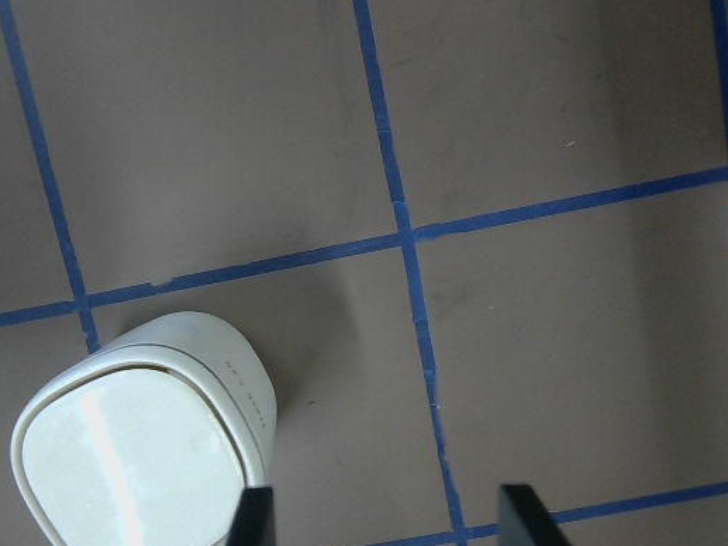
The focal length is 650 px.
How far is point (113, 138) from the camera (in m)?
0.455
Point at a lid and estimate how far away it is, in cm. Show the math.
Position in the image: (131, 470)
Edges: (37, 517), (224, 431)
Apparent size = √((224 − 37)² + (517 − 431)²) = 206 px
Actual size ≈ 12.0 cm
Distance = focal length × actual size / apparent size = 650 × 12.0 / 206 = 37.9 cm
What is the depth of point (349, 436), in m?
0.493
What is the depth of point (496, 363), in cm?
48.1
